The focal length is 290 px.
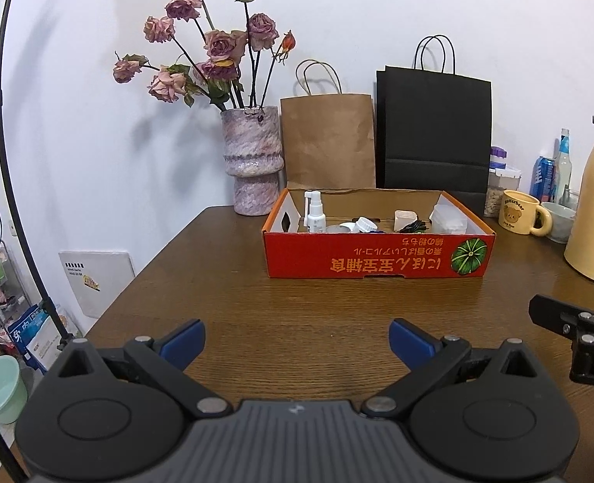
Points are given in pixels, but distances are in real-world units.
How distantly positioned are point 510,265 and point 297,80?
0.588 m

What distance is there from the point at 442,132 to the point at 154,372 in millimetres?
639

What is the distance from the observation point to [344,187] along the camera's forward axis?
2.081 feet

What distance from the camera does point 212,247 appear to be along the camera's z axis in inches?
20.12

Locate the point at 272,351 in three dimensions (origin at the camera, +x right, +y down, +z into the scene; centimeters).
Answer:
(-2.5, 11.3, 28.0)

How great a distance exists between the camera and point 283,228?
1.535 ft

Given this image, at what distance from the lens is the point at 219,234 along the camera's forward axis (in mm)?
571

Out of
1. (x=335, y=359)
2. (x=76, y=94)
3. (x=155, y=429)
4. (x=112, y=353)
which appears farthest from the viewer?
(x=76, y=94)

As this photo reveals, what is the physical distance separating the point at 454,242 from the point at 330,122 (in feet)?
1.270

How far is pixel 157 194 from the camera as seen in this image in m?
0.777

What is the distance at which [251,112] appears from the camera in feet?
1.772

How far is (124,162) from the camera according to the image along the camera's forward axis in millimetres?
742

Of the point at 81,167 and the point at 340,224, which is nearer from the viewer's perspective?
the point at 340,224

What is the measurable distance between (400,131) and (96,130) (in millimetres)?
869

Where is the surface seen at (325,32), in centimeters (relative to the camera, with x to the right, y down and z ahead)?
(6.7, -50.1, 55.7)

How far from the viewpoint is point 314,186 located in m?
0.657

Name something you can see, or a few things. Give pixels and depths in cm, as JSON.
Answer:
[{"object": "box", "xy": [377, 258], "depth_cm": 37.5}, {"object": "vase", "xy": [252, 161], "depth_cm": 58.6}]

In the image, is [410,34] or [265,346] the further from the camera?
[410,34]
